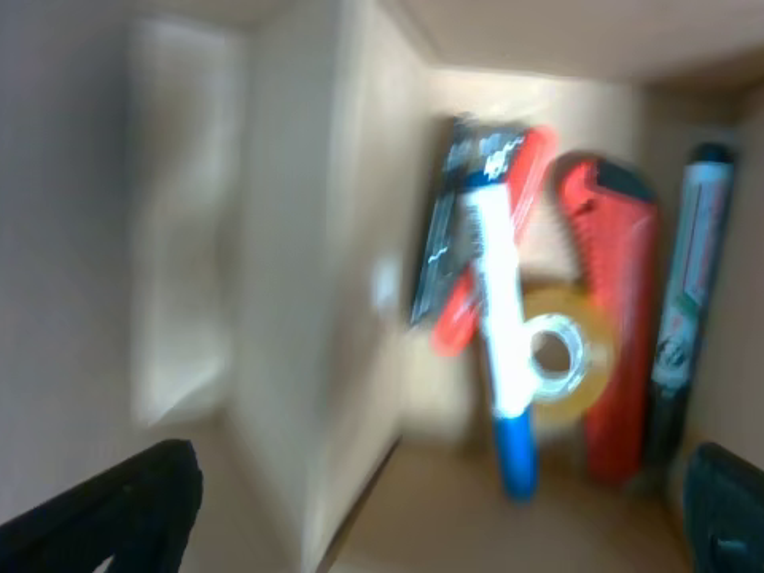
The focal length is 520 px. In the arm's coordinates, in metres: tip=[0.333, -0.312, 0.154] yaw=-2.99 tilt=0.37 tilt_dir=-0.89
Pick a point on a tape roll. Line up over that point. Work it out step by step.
Tape roll: pixel (572, 331)
Going straight down, the gripper lands at: (489, 326)
Offset right in the picture ≈ 0.035 m
Offset up in the picture ≈ -0.002 m
Picture right, in the arm's axes = (cos(yaw), sin(yaw)) = (cos(-2.99), sin(-2.99)) = (-0.989, -0.151)
Picture up, in the arm's axes = (-sin(yaw), cos(yaw)) = (0.151, -0.989)
Move = offset right · picture right + offset up · picture up = 0.035 · (-0.989, -0.151) + (-0.002) · (0.151, -0.989) = (-0.035, -0.003) m
Target = tip + move = (0.333, -0.312) + (-0.035, -0.003) = (0.298, -0.315) m
Length of the move = √((-0.035)² + (-0.003)²) = 0.035 m
Lined up already (within 0.02 m)? 0.035 ≥ 0.02, so no
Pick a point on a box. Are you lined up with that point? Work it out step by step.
Box: pixel (317, 85)
Going straight down, the gripper lands at: (489, 326)
Offset right in the picture ≈ -0.051 m
Offset up in the picture ≈ 0.087 m
Picture right, in the arm's axes = (cos(yaw), sin(yaw)) = (cos(-2.99), sin(-2.99)) = (-0.989, -0.151)
Picture up, in the arm's axes = (-sin(yaw), cos(yaw)) = (0.151, -0.989)
Move = offset right · picture right + offset up · picture up = -0.051 · (-0.989, -0.151) + 0.087 · (0.151, -0.989) = (0.064, -0.078) m
Target = tip + move = (0.333, -0.312) + (0.064, -0.078) = (0.397, -0.390) m
Length of the move = √(0.064² + (-0.078)²) = 0.101 m
Lined up (within 0.02 m)? 0.101 ≥ 0.02, so no
